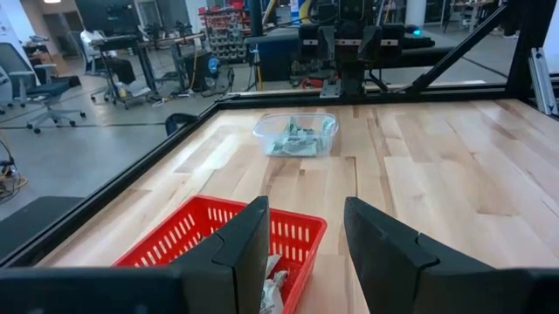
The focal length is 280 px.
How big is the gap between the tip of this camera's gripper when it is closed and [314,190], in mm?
329

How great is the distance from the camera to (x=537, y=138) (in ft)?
1.633

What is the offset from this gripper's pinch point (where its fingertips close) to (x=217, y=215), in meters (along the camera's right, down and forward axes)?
(-0.080, 0.043, 0.201)

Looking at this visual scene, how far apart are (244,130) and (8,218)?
211.9 cm

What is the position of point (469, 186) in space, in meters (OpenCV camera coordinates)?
(0.269, 0.038, 0.402)

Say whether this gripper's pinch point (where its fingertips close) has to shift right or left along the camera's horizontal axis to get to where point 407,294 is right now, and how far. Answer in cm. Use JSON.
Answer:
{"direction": "right", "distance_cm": 1.8}

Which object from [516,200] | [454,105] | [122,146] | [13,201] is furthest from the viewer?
[122,146]

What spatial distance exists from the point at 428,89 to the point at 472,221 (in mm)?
500

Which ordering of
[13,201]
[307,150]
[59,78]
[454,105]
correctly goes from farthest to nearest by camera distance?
1. [59,78]
2. [13,201]
3. [454,105]
4. [307,150]

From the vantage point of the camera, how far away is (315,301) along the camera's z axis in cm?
26.6

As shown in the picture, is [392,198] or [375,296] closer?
[375,296]

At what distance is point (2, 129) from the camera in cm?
332.7

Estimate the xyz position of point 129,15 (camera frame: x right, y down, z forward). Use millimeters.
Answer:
(-1933, -1834, 3554)

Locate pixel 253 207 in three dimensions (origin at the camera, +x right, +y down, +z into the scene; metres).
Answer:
(-0.010, 0.016, 0.096)

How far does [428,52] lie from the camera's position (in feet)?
3.216

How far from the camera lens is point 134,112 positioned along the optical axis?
11.151ft

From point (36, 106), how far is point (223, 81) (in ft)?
8.597

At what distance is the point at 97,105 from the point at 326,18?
4157 millimetres

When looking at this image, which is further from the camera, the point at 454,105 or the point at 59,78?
the point at 59,78

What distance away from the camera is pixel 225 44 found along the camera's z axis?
4240mm

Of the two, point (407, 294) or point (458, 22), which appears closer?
point (407, 294)

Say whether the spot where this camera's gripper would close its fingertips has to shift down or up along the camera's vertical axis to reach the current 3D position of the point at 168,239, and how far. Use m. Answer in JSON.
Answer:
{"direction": "down", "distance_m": 0.060}

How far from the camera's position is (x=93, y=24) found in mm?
3473

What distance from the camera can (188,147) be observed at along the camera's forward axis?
61.2 cm

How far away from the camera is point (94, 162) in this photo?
2.411m

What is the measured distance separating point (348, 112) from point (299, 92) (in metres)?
0.222

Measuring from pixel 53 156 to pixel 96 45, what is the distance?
5.167ft
